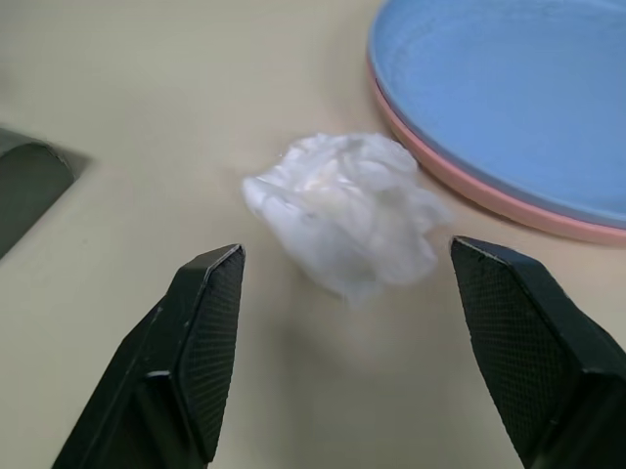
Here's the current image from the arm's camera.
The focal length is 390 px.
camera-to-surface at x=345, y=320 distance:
5.6 in
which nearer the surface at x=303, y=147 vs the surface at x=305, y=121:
The surface at x=303, y=147
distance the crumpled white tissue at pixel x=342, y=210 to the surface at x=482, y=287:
3.0 in
